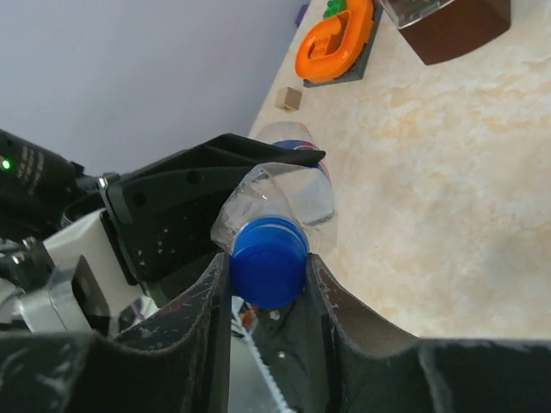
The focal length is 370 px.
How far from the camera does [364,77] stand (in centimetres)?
51.0

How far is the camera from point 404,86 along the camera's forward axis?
1.466ft

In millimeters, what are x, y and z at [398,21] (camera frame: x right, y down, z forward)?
(127, -191, 382)

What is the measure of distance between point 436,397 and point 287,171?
0.187 metres

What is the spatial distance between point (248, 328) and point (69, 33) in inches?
21.67

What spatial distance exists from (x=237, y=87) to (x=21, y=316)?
0.658 meters

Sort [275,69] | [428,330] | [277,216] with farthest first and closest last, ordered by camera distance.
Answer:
[275,69] → [428,330] → [277,216]

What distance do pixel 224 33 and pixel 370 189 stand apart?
0.448 metres

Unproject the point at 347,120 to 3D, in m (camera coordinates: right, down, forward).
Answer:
(0.100, -0.119, 0.516)

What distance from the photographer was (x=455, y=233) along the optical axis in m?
0.350

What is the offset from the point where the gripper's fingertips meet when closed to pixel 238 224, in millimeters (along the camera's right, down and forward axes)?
(-18, -12, 48)

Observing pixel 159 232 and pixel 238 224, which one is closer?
pixel 238 224

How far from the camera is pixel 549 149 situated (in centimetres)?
30.2

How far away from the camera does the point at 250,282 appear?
0.135 metres

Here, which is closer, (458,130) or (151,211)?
(151,211)

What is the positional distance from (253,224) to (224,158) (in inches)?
4.09

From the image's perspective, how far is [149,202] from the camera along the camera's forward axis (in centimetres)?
20.1

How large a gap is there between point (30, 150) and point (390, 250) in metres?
0.339

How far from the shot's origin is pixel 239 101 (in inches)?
30.38

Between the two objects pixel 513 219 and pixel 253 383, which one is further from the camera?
pixel 253 383

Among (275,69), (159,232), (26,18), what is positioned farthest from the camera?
(275,69)

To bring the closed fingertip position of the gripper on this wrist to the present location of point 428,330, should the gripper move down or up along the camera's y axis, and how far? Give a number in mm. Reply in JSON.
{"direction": "down", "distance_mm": 97}

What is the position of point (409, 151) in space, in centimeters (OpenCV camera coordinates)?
(15.2, -6.2, 41.8)

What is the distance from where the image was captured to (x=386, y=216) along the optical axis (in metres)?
0.421

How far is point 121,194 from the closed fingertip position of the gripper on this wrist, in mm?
92

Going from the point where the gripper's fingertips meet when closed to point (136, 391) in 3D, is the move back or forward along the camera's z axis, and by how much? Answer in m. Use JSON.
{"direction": "back", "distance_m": 0.105}

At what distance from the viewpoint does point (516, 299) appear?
0.965 feet
